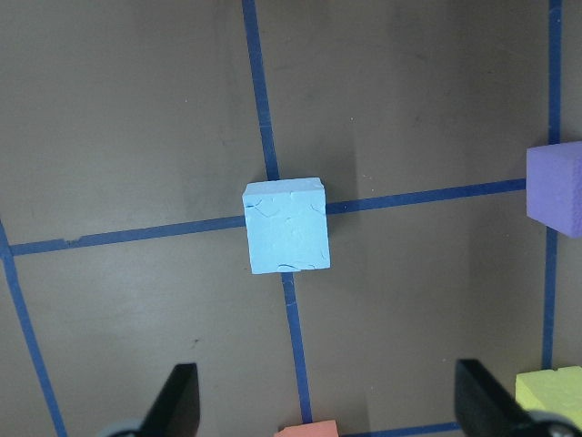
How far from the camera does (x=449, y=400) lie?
41.3cm

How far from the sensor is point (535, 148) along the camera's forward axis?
345mm

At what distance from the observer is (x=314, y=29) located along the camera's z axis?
1.074ft

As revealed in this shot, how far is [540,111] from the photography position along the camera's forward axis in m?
0.344

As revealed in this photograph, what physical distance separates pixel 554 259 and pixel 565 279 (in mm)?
23

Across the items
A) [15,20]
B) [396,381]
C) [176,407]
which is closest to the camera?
[176,407]

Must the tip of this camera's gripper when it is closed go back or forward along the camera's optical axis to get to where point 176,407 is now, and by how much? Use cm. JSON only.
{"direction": "back", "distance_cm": 4.1}

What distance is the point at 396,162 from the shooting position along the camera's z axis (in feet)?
1.160

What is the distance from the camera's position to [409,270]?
37.8 cm

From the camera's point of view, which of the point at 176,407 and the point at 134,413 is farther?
the point at 134,413

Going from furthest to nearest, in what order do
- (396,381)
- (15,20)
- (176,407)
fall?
1. (396,381)
2. (15,20)
3. (176,407)

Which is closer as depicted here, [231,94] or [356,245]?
[231,94]

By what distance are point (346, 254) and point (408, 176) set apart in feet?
0.281

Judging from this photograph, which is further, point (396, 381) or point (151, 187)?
point (396, 381)

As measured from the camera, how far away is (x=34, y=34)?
1.069 ft

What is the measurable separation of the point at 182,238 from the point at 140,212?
4.2 cm

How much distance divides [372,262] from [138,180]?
0.213 meters

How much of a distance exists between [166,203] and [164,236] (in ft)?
0.097

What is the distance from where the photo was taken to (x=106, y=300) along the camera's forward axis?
0.383 meters

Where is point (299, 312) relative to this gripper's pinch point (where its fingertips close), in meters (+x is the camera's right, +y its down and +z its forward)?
(-0.006, 0.029, 0.228)

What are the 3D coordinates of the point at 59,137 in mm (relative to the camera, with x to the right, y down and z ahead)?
(-191, -67, 345)

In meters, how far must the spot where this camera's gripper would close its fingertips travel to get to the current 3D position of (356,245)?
0.219

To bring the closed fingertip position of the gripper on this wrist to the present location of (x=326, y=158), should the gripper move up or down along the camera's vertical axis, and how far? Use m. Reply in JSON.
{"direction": "up", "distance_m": 0.107}

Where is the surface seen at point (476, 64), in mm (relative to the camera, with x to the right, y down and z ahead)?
(146, -122, 334)

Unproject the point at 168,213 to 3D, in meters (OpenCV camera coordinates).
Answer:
(-0.107, -0.004, 0.363)

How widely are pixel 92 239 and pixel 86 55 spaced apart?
152 mm

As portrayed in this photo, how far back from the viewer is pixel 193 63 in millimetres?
332
